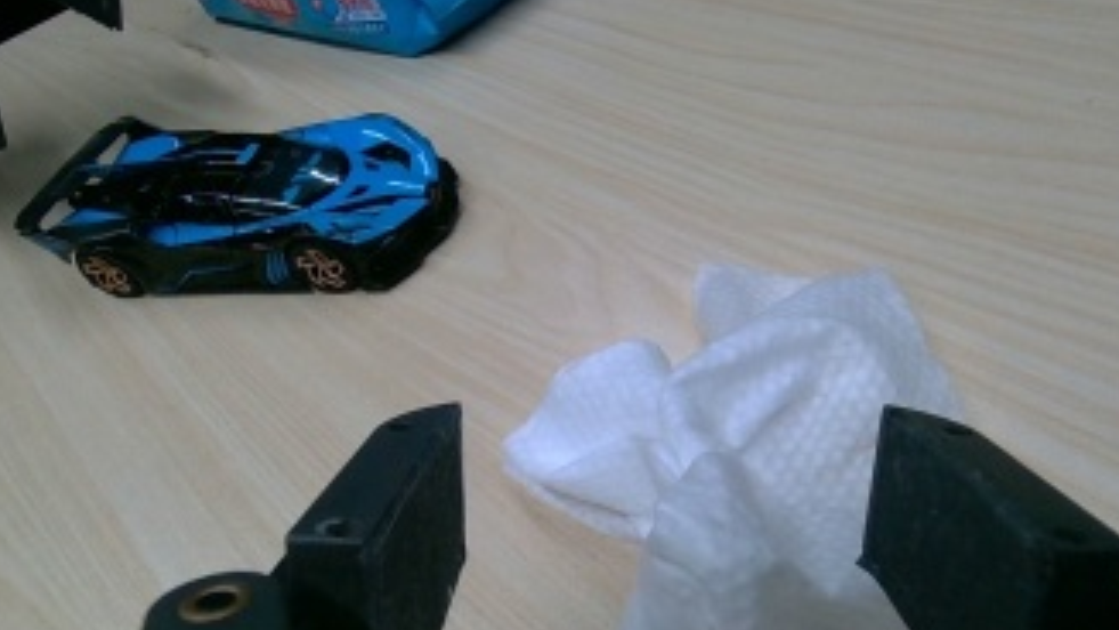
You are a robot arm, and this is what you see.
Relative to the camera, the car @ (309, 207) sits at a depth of 24.1 cm.
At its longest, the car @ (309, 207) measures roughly 15.4 cm.
